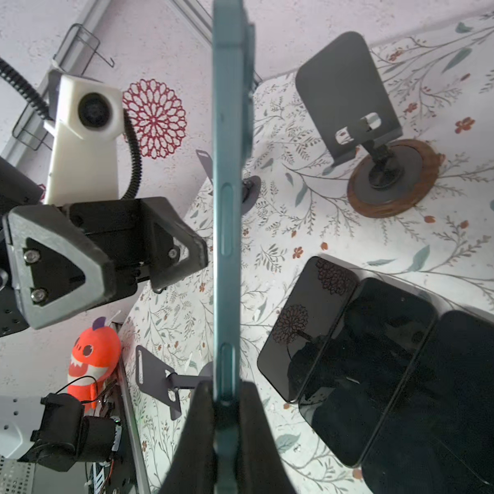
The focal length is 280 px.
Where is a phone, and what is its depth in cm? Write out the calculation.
Location: (327, 283)
Endpoints: (273, 386), (336, 264)
Size in pixels = sqrt((336 - 273)^2 + (386 - 264)^2) = 137 px
Physical size ≈ 14.8 cm
Distance from the camera = focal length * physical size / size in pixels = 280 * 14.8 / 137 = 30.2 cm
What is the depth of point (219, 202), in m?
0.07
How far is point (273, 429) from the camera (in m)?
0.30
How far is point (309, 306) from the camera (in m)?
0.32
